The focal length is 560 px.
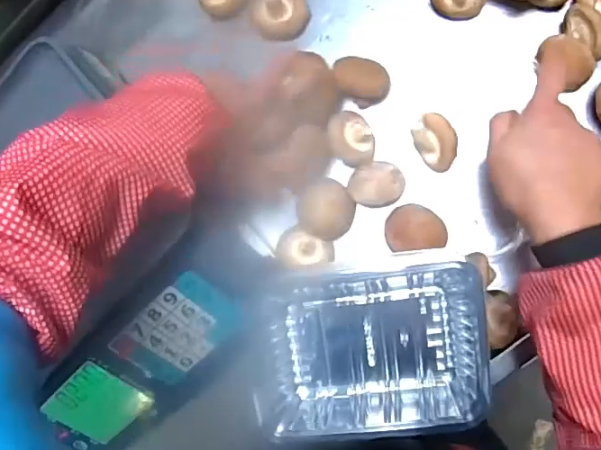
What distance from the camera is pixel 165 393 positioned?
0.521 metres

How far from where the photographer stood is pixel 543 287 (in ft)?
1.093

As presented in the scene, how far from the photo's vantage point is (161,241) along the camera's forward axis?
394mm

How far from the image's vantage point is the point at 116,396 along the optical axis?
0.504 meters

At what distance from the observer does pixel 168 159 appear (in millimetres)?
341

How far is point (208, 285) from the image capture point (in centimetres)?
47.1
